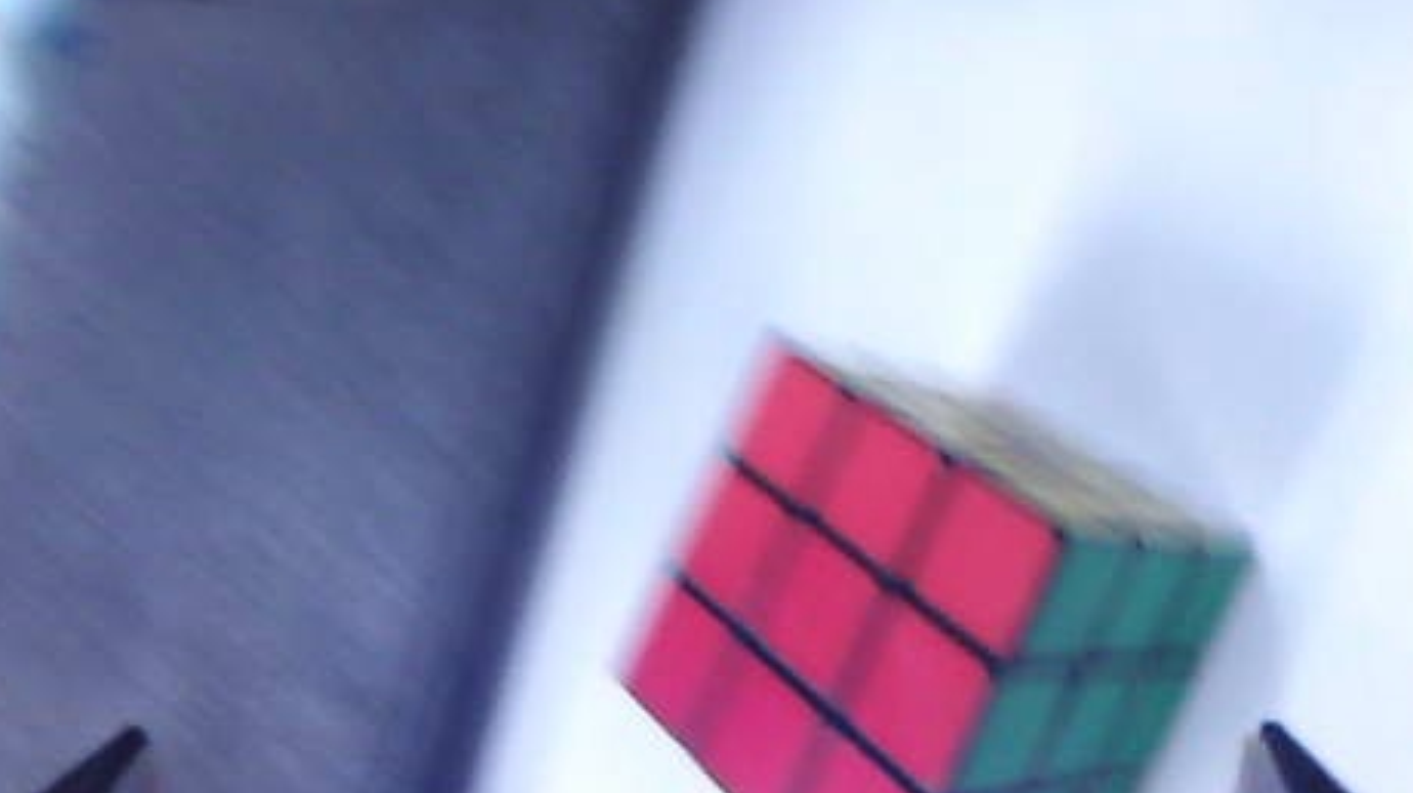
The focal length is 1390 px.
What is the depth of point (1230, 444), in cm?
22.4
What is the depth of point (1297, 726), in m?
0.207
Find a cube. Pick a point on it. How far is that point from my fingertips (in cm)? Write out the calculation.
Where the fingertips would meet: pixel (704, 748), depth ≈ 9.6 cm
Cube: pixel (929, 631), depth ≈ 18.4 cm
Ahead = object depth - fingertip depth = 18.4 - 9.6 = 8.8 cm
Right of the fingertips ≈ 2.1 cm
Down from the fingertips ≈ 1.9 cm
Total distance = √(ahead² + right² + down²) = √(8.8² + 2.1² + 1.9²) = 9.2 cm
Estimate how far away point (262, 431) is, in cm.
36.7
